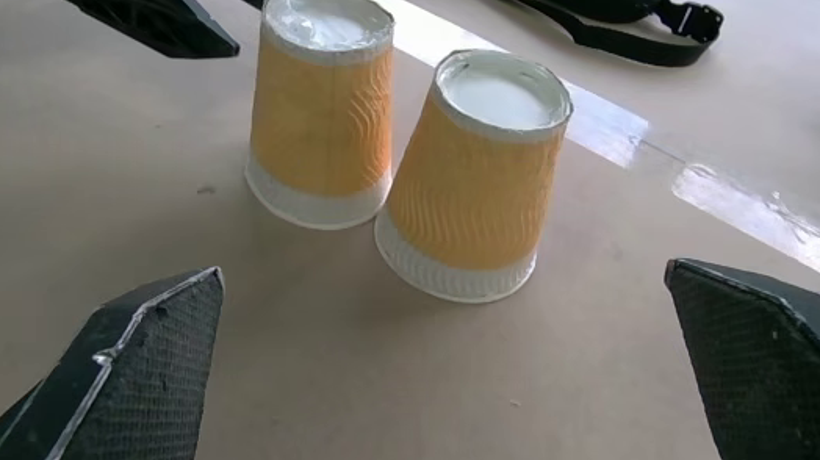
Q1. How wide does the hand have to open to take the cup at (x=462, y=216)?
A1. About 6.4 cm across.

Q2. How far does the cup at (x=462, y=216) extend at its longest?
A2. I make the cup at (x=462, y=216) about 10.5 cm.

